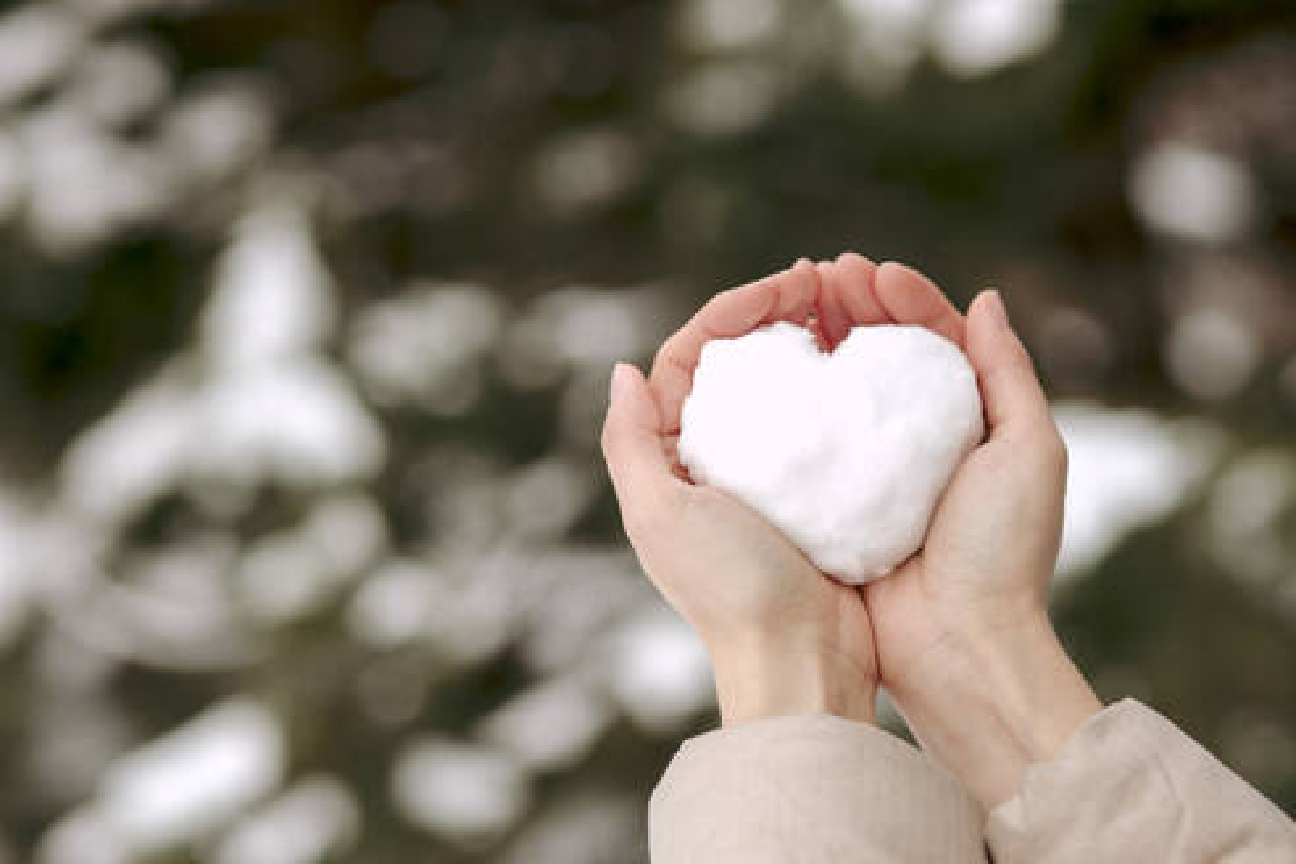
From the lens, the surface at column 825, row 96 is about 98 centimetres away.
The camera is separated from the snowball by 72 centimetres.
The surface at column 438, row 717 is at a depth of 90 centimetres.
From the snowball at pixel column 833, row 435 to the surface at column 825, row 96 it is 31 centimetres.
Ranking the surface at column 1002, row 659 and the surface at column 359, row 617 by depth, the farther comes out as the surface at column 359, row 617.
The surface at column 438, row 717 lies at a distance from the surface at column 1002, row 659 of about 30 centimetres.
